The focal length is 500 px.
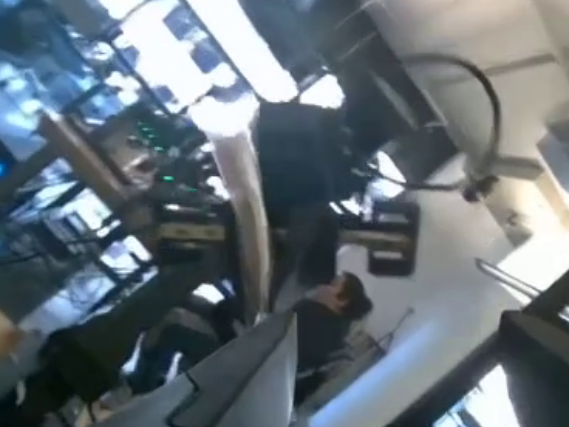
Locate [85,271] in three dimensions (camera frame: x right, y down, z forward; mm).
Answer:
(-1047, 315, 2860)

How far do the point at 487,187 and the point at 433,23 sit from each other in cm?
179.3

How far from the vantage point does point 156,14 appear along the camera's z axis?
4.344 meters

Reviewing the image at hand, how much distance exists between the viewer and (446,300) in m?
4.784

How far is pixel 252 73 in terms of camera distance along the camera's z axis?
462.3cm

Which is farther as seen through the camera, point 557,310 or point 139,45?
point 139,45

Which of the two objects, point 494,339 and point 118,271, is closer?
point 494,339

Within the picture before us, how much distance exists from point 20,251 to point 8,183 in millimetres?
923

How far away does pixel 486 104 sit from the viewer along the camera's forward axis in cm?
412.7

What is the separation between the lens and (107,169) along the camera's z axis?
6.420 feet

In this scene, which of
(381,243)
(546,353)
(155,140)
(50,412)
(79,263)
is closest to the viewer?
(546,353)

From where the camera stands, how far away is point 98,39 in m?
4.296

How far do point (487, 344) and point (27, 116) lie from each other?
4345 mm

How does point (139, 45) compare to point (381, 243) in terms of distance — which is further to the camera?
point (139, 45)

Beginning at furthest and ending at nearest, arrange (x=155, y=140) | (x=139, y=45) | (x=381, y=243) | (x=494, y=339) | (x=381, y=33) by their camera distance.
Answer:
(x=381, y=33) > (x=139, y=45) > (x=155, y=140) > (x=494, y=339) > (x=381, y=243)

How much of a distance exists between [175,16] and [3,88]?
1.425 meters

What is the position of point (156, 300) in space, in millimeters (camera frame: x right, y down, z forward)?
(-157, 111, 658)

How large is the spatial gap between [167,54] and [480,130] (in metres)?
2.836

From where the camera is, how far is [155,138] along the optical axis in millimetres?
2307

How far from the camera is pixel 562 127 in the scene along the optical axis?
278.4 centimetres

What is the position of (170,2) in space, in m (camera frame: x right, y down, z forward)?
(-0.902, -1.721, 4.347)

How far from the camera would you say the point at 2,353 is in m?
0.731

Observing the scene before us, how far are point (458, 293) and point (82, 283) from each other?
3427mm
